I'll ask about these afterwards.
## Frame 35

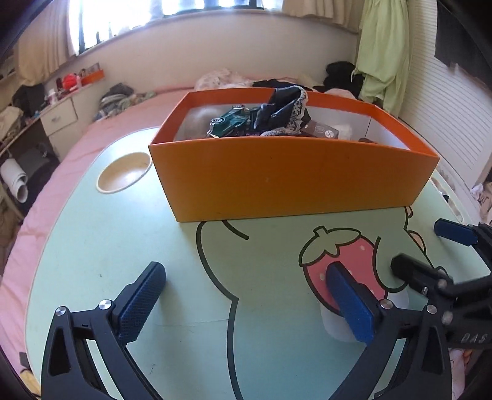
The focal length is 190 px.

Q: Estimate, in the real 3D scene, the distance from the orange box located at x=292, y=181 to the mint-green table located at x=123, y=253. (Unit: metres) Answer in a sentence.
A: A string stretched from the orange box located at x=292, y=181 to the mint-green table located at x=123, y=253 would measure 0.118 metres.
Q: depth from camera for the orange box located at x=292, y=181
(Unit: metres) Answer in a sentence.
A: The depth at the orange box located at x=292, y=181 is 0.107 metres.
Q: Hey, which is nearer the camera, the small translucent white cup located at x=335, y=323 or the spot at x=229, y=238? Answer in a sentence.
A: For the small translucent white cup located at x=335, y=323 versus the spot at x=229, y=238, closer to the camera is the small translucent white cup located at x=335, y=323.
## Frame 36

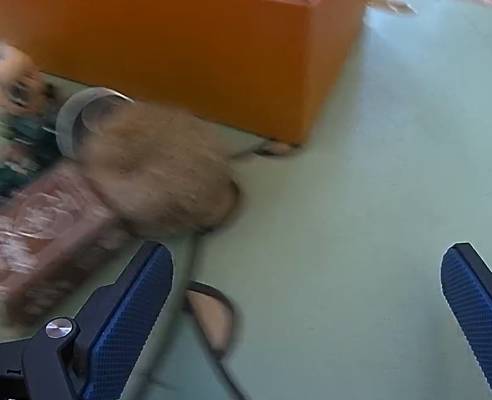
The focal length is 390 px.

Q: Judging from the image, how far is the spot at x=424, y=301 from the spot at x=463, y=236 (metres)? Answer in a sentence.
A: The vector from the spot at x=424, y=301 to the spot at x=463, y=236 has a length of 0.030 metres.
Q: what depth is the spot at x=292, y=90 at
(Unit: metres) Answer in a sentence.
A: From where the picture was taken, the spot at x=292, y=90 is about 0.140 metres away.
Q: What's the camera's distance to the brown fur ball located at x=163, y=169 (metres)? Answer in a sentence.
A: The brown fur ball located at x=163, y=169 is at a depth of 0.127 metres.
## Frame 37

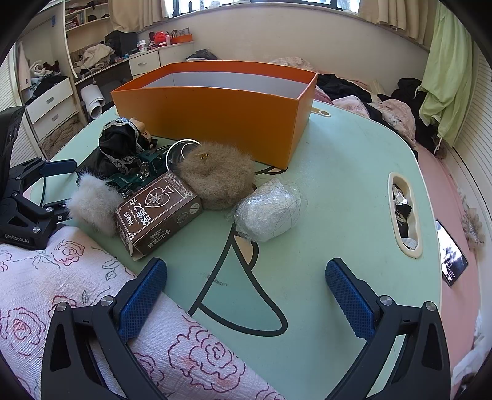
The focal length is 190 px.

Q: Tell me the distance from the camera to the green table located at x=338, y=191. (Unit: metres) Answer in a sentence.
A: Along the camera's viewing axis, the green table located at x=338, y=191 is 0.148 metres out.
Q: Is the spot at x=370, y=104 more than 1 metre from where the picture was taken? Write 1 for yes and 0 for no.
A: 0
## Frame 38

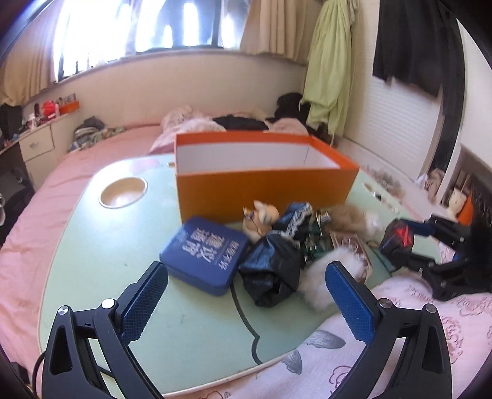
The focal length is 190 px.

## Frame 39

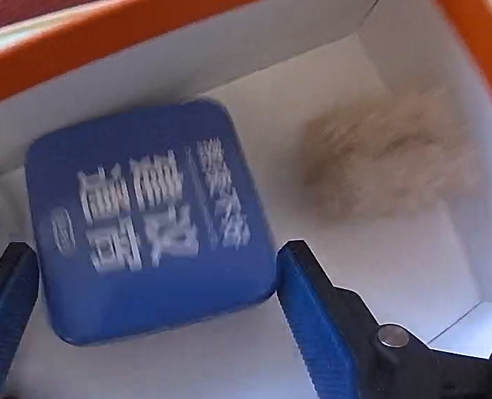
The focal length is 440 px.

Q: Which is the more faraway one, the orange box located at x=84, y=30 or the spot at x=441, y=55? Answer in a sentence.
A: Seen from the camera, of the orange box located at x=84, y=30 and the spot at x=441, y=55 the further one is the spot at x=441, y=55.
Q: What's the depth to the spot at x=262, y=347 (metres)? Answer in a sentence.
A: Seen from the camera, the spot at x=262, y=347 lies at a depth of 0.128 metres.
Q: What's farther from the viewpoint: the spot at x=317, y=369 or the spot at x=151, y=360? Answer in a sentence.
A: Of the two, the spot at x=317, y=369 and the spot at x=151, y=360, the farther is the spot at x=151, y=360.
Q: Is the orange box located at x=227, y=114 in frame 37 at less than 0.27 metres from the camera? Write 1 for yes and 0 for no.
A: 1
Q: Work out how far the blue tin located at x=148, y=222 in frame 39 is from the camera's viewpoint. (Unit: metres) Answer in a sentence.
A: The distance from the camera to the blue tin located at x=148, y=222 in frame 39 is 0.105 metres.
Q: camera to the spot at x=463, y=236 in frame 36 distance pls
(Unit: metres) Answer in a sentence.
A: From where the picture was taken, the spot at x=463, y=236 in frame 36 is about 0.124 metres away.
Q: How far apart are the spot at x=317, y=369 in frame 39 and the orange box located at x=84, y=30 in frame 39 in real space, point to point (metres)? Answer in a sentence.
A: The Euclidean distance from the spot at x=317, y=369 in frame 39 to the orange box located at x=84, y=30 in frame 39 measures 0.083 metres.
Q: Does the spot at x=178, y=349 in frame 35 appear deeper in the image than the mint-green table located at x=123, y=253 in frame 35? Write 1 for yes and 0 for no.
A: 0
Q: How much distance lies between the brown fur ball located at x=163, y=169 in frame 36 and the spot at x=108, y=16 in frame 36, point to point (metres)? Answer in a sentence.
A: The brown fur ball located at x=163, y=169 in frame 36 and the spot at x=108, y=16 in frame 36 are 0.079 metres apart.
